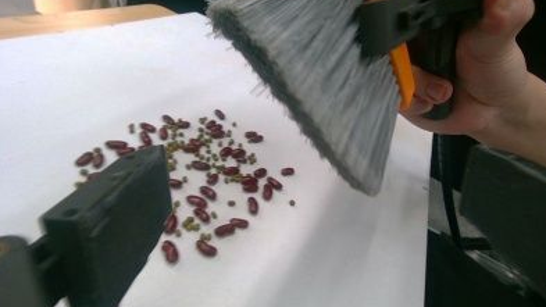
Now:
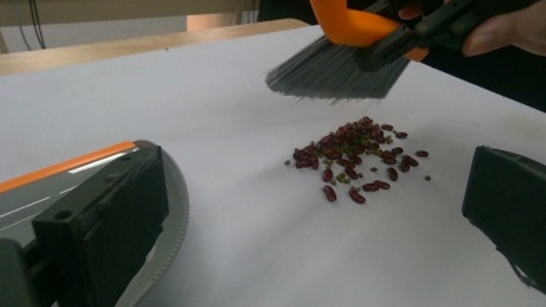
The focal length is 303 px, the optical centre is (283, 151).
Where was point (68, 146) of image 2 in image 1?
out of view
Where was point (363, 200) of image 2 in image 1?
[213, 252]
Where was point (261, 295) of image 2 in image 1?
out of view
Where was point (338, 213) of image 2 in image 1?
[179, 278]
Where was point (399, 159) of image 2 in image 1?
[261, 183]
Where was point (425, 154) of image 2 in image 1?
[291, 172]
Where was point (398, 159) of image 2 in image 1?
[260, 183]
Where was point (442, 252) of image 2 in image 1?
[302, 299]
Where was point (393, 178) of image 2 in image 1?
[253, 211]
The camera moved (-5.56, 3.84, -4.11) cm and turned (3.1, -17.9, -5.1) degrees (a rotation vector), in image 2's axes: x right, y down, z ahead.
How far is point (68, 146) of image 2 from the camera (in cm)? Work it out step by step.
Match in image 1: out of view, so can't triangulate
Estimated depth ≈ 24.4 cm
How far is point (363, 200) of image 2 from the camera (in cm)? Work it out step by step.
Match in image 1: (213, 252)
Lens distortion: small
Without the rotation = (213, 252) rotated by (-3.1, 17.9, 5.1) degrees = (299, 265)
Parallax in y = 265 − 200 = 65 px
Pixels from centre = 265 − 151 = 114 px
Depth = (focal length × move down − pixels from centre × move ahead) ÷ parallax = (303 × 3.84 − 114 × (-4.11)) ÷ 65 = (1163.52 − (-468.54)) ÷ 65 = 1632.06 ÷ 65 = 25.1 cm
